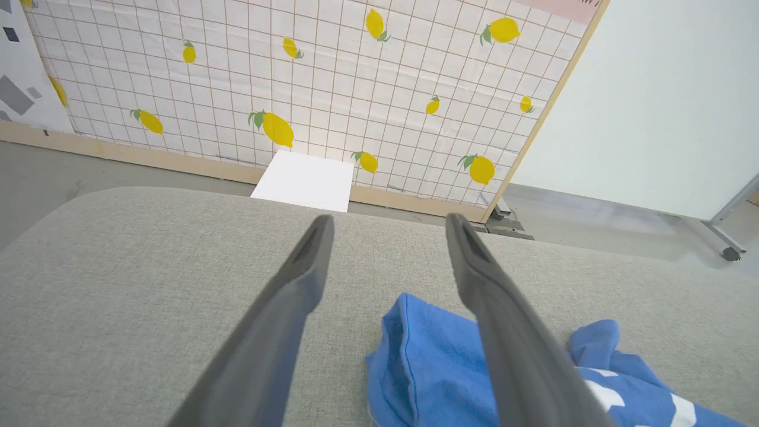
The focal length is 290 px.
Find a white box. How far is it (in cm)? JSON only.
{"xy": [305, 181], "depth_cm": 73.0}
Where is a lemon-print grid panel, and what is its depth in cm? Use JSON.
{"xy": [332, 83], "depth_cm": 69.6}
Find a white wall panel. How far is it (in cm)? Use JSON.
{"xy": [665, 95], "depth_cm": 92.1}
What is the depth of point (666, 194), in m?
1.183
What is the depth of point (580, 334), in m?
0.246
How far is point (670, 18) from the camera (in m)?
0.784
